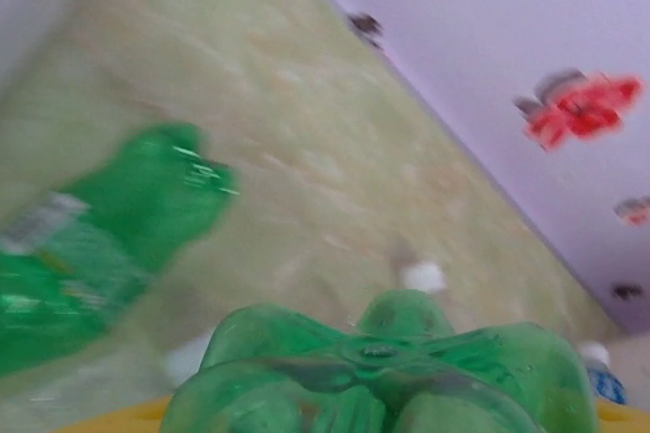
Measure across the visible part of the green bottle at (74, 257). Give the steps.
Physical size: about 5.6 cm
Opposite edges: (33, 205), (120, 313)
Apparent size = sqrt((120 - 33)^2 + (313 - 205)^2) = 139 px
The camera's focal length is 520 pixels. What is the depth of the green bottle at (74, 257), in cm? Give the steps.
Distance from the camera = focal length * physical size / apparent size = 520 * 5.6 / 139 = 20.9 cm
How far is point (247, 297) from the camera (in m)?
0.317
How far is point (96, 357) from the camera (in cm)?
24.8
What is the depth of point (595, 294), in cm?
70.1
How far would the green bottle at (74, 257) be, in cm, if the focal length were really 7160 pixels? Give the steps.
Distance from the camera = focal length * physical size / apparent size = 7160 * 5.6 / 139 = 288.5 cm
